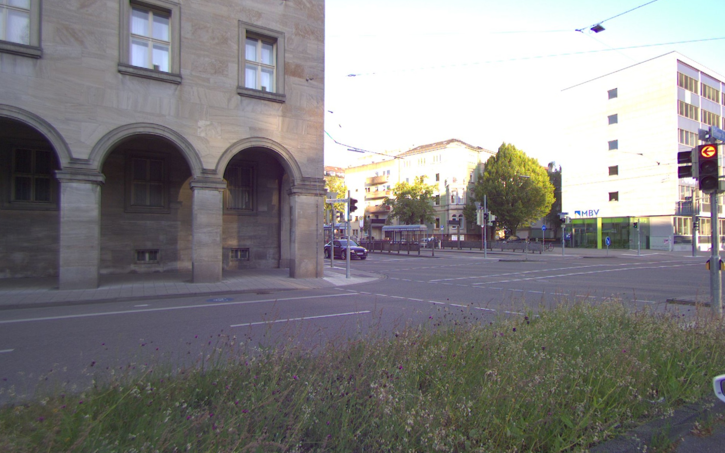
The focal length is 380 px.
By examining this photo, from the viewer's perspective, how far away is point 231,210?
16841 millimetres

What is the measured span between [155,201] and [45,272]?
14.2 feet

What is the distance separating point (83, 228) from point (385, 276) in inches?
414

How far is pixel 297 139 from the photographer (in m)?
14.9

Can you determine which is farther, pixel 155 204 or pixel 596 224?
pixel 596 224

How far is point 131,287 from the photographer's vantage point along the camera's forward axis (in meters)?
11.2

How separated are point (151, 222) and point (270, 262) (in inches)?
203

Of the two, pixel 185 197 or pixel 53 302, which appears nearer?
pixel 53 302

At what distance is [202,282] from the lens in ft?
41.1

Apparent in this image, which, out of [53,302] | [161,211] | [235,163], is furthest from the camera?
[235,163]

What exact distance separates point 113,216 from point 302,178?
24.2ft

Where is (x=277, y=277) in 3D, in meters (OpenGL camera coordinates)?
(-3.20, -1.82, -14.24)

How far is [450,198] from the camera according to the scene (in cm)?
7116

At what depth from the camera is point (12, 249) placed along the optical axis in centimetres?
1317

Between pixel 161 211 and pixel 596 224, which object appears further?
pixel 596 224

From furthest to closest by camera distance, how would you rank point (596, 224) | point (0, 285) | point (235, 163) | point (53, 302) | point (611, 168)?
1. point (611, 168)
2. point (596, 224)
3. point (235, 163)
4. point (0, 285)
5. point (53, 302)

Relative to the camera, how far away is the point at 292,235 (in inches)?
581

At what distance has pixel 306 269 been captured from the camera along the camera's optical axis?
14.9 m

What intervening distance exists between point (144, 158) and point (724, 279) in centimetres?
2195

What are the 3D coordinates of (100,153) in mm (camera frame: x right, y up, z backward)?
(-8102, 2174, -11780)

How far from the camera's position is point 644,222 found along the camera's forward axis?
157 ft

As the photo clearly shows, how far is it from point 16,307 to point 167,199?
7178mm

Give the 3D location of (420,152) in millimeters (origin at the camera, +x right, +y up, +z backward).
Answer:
(10263, 12676, -68055)
